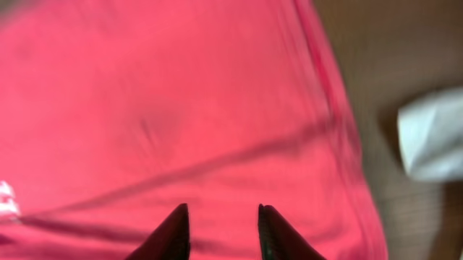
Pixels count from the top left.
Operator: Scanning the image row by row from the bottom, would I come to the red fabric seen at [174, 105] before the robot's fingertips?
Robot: Nope.
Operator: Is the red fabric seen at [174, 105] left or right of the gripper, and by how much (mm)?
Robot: Approximately 49 millimeters to the left.
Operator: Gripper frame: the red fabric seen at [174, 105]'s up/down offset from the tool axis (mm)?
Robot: Nudge it 4 millimeters up.
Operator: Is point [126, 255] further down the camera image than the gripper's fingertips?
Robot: Yep.
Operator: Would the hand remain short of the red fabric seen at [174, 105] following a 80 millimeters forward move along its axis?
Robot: Yep.
